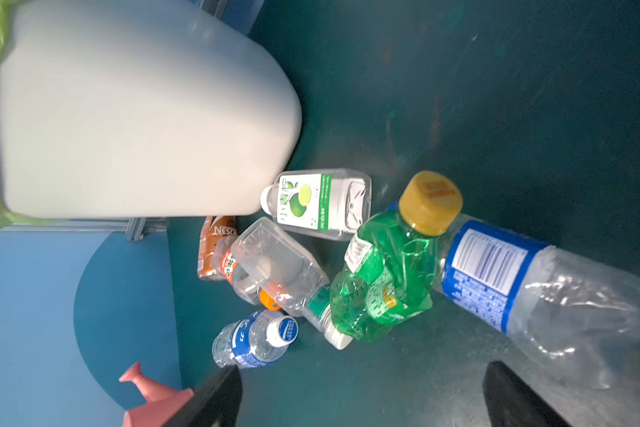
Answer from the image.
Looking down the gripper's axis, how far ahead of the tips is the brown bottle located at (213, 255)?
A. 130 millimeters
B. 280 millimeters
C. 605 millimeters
B
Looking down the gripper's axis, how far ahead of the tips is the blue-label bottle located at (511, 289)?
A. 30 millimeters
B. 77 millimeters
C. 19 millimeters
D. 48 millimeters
D
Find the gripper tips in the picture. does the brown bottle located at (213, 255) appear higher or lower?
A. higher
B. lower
A
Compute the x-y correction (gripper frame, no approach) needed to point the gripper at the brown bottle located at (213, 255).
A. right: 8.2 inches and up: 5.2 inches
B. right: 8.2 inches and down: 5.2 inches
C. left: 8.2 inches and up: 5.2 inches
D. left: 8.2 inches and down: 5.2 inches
D
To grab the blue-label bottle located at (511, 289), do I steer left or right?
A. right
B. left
A
